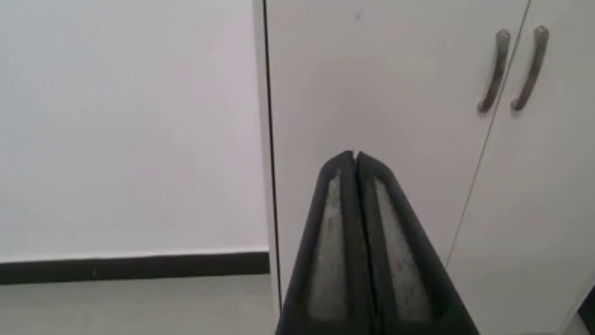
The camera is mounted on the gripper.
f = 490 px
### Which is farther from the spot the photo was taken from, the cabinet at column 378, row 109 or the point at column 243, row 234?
In this photo, of the cabinet at column 378, row 109 and the point at column 243, row 234, the more distant one is the point at column 243, row 234.

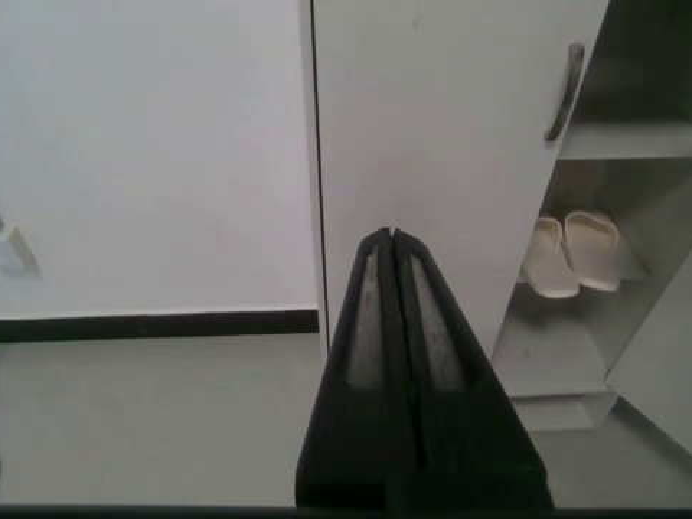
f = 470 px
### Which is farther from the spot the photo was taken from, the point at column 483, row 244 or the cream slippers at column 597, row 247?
In this photo, of the point at column 483, row 244 and the cream slippers at column 597, row 247, the more distant one is the cream slippers at column 597, row 247.

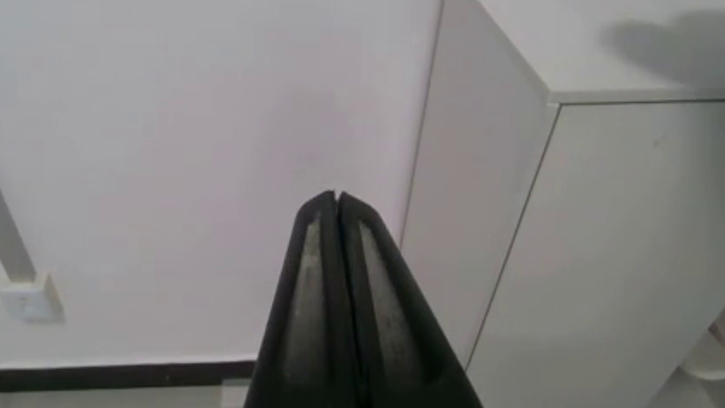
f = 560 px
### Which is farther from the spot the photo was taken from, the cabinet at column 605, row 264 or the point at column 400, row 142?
In this photo, of the cabinet at column 605, row 264 and the point at column 400, row 142, the more distant one is the point at column 400, row 142.

